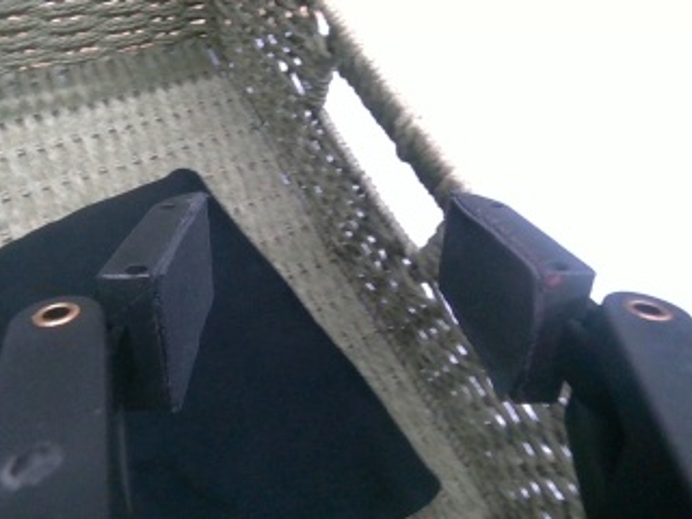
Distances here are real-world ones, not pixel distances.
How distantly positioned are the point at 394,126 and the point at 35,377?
134 mm

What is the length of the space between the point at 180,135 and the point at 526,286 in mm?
241

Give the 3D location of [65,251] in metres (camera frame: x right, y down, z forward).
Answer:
(-0.122, -0.003, 0.192)

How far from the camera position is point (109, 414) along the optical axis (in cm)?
5.4

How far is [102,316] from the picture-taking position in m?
0.070

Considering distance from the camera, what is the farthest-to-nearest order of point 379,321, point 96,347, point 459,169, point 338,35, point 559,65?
1. point 559,65
2. point 379,321
3. point 338,35
4. point 459,169
5. point 96,347

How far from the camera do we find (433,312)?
192 millimetres

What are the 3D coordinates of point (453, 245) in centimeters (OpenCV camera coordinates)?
(2.4, -0.3, 10.9)

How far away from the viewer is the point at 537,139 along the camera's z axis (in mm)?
341

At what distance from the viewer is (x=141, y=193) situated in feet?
0.694

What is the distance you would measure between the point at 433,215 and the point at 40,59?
25.7 centimetres

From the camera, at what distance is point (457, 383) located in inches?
7.73

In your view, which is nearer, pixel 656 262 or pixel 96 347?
pixel 96 347

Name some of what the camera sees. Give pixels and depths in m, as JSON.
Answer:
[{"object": "basket wall", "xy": [353, 260], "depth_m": 0.238}, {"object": "black cloth", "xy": [277, 411], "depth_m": 0.192}]

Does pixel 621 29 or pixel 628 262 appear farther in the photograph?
pixel 621 29

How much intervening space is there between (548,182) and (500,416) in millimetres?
197

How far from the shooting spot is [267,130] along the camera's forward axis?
27.9 cm

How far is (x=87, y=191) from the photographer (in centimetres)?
24.0
